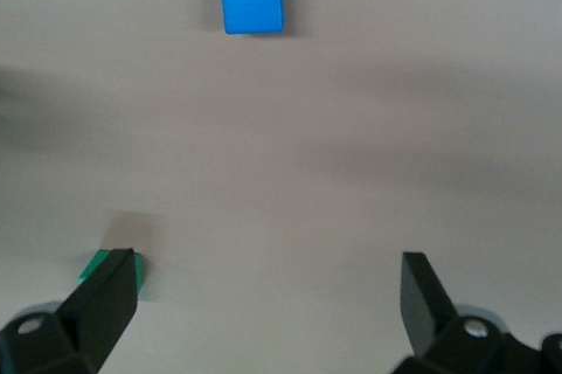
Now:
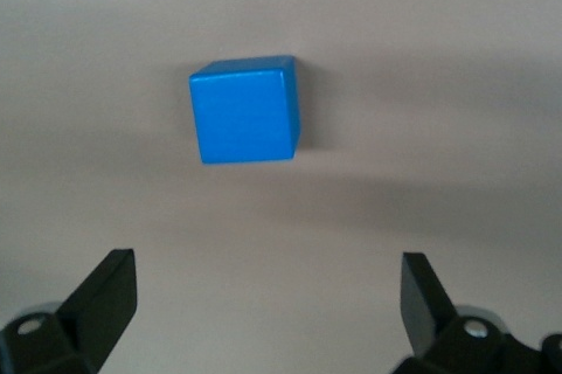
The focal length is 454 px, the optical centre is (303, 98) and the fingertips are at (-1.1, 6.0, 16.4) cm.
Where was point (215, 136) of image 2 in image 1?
[235, 14]
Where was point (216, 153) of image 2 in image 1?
[235, 25]
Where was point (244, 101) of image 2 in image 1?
out of view
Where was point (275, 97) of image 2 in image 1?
out of view
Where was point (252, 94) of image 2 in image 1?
out of view
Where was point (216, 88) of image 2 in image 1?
out of view
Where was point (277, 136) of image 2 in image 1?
[273, 15]
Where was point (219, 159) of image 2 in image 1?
[236, 30]
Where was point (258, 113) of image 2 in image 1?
[262, 1]
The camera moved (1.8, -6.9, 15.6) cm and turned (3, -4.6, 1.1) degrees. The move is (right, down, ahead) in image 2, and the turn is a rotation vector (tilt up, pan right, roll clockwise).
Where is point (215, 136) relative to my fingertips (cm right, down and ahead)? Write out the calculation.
In image 1: (235, 14)
Lens distortion: small
Without the rotation = (235, 14) rotated by (-3, 4.6, -1.1) degrees = (271, 40)
Shift in y = 40 - 136 = -96 px
Pixels from centre = 40 - 98 = -58 px
Depth = (focal length * move down - pixels from centre * move ahead) / shift = (454 * (-6.9) - (-58) * 15.6) / (-96) = (-3132.6 - (-904.8)) / (-96) = -2227.8 / (-96) = 23.2 cm
Right of the camera = (x - centre x) * depth / focal length = (215 - 303) * 23.2 / 454 = -4.5 cm
Down from the camera = (y - centre y) * depth / focal length = (136 - 98) * 23.2 / 454 = 1.9 cm
Offset = (right, down, depth) - fingertips = (-4.5, 1.9, 23.2) - (-1.1, 6.0, 16.4) = (-3.4, -4.1, 6.8) cm
Is that point where the fingertips would close? no
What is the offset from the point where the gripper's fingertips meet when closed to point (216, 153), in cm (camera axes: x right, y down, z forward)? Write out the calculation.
In image 1: (235, 25)
Lens distortion: small
Without the rotation = (235, 25) rotated by (-3, 4.6, -1.1) degrees = (271, 51)
Shift in y = 51 - 153 = -102 px
Pixels from centre = 51 - 98 = -47 px
Depth = (focal length * move down - pixels from centre * move ahead) / shift = (454 * (-6.9) - (-47) * 15.6) / (-102) = (-3132.6 - (-733.2)) / (-102) = -2399.4 / (-102) = 23.5 cm
Right of the camera = (x - centre x) * depth / focal length = (216 - 303) * 23.5 / 454 = -4.5 cm
Down from the camera = (y - centre y) * depth / focal length = (153 - 98) * 23.5 / 454 = 2.8 cm
Offset = (right, down, depth) - fingertips = (-4.5, 2.8, 23.5) - (-1.1, 6.0, 16.4) = (-3.4, -3.2, 7.1) cm
Is that point where the fingertips would close? no
